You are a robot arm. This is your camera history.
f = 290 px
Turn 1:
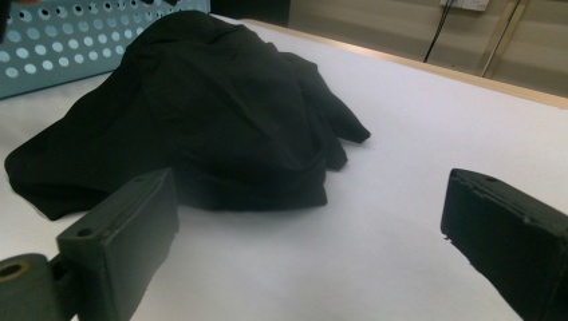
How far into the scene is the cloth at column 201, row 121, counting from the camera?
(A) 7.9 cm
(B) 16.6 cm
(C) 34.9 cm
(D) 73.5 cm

B

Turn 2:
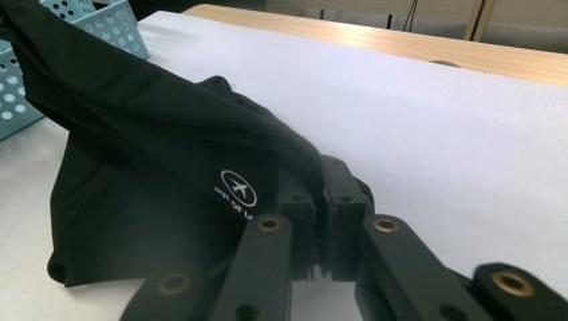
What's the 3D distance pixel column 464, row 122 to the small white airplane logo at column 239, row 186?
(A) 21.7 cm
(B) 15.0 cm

A

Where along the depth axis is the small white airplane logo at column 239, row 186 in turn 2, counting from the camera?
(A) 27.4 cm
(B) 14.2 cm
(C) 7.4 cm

B

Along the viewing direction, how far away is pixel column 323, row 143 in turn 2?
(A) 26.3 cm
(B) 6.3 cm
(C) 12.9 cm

A

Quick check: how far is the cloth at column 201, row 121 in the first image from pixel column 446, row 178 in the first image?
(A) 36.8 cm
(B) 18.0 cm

B

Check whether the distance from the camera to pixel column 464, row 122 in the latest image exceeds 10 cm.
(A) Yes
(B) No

A

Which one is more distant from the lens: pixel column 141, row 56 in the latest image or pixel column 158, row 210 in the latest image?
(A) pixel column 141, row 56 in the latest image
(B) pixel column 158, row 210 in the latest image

A

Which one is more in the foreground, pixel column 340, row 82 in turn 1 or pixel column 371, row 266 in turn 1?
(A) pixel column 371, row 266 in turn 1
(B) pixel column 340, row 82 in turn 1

A

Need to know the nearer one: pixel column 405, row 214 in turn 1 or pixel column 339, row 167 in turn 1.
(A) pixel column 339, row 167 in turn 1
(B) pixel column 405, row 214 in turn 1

B

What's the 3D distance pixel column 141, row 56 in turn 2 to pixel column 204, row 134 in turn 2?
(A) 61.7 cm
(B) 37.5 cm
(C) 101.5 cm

B

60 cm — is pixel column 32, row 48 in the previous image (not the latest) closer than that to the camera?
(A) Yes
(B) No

A

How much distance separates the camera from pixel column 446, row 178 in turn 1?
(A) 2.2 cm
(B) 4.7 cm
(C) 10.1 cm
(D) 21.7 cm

D

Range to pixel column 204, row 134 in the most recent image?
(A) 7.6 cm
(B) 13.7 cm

B

